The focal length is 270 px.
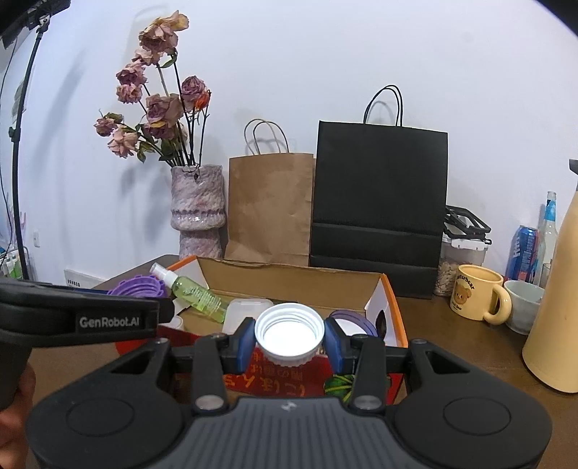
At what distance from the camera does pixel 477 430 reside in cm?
3.8

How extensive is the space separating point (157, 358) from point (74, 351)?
333 mm

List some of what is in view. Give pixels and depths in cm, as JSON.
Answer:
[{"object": "white screw cap", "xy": [289, 332], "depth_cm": 14.5}, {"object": "bear mug", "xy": [477, 292], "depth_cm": 38.1}]

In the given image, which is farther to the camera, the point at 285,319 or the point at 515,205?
the point at 515,205

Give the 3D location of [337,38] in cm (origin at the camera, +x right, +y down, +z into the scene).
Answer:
(11.6, -54.1, 47.6)

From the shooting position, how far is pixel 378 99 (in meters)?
0.509

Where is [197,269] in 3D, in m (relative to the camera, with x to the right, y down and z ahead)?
(-0.168, 0.016, 0.465)

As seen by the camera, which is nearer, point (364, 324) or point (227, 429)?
point (227, 429)

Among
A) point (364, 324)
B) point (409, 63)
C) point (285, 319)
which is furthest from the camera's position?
point (409, 63)

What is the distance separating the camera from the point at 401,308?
0.452m

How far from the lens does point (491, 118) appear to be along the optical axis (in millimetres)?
439

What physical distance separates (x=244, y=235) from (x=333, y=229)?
0.220 m

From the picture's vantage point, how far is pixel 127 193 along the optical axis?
29.67 inches

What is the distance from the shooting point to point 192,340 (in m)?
0.231

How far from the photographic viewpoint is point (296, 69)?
0.528 metres

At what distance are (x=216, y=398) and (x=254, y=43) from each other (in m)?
0.765

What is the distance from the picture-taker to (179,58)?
0.577 metres

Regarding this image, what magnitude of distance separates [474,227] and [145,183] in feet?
2.882
